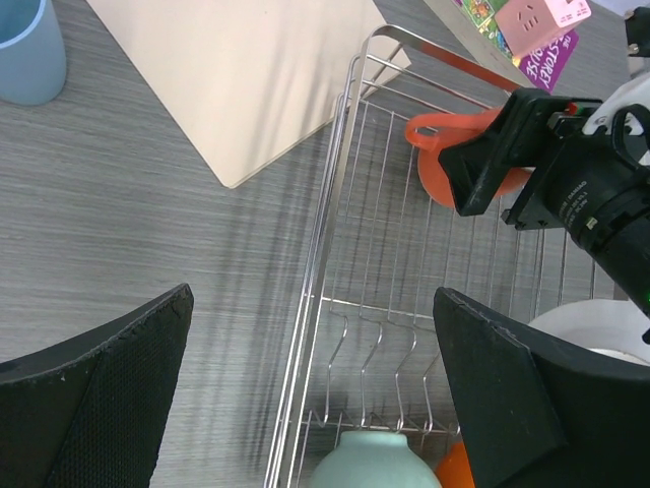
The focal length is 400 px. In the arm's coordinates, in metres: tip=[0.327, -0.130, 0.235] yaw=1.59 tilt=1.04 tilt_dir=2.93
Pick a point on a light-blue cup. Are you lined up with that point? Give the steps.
Light-blue cup: at (33, 51)
Where the gripper would land, going straight down: (229, 295)
Error right in the picture ≈ -0.133 m
Error up in the picture ≈ 0.145 m
Picture right, in the arm's axes = (cos(yaw), sin(yaw)) = (cos(1.59), sin(1.59)) = (-0.019, 1.000)
Picture up, in the arm's axes = (-sin(yaw), cos(yaw)) = (-1.000, -0.019)
Move = error right × picture right + error up × picture up = -0.133 × (-0.019, 1.000) + 0.145 × (-1.000, -0.019) = (-0.142, -0.136) m
Target = tip + move = (0.327, -0.130) + (-0.142, -0.136) = (0.185, -0.266) m
Length of the move = √((-0.142)² + (-0.136)²) = 0.197 m
Lined up (within 0.02 m)? 0.197 ≥ 0.02, so no
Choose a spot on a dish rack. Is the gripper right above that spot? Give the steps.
Dish rack: at (367, 368)
Where the gripper would land, going straight down: (229, 295)
Error right in the picture ≈ 0.135 m
Error up in the picture ≈ -0.073 m
Picture right, in the arm's axes = (cos(yaw), sin(yaw)) = (cos(1.59), sin(1.59)) = (-0.019, 1.000)
Picture up, in the arm's axes = (-sin(yaw), cos(yaw)) = (-1.000, -0.019)
Move = error right × picture right + error up × picture up = 0.135 × (-0.019, 1.000) + (-0.073) × (-1.000, -0.019) = (0.070, 0.136) m
Target = tip + move = (0.327, -0.130) + (0.070, 0.136) = (0.397, 0.006) m
Length of the move = √(0.070² + 0.136²) = 0.153 m
Lined up (within 0.02 m)? 0.153 ≥ 0.02, so no
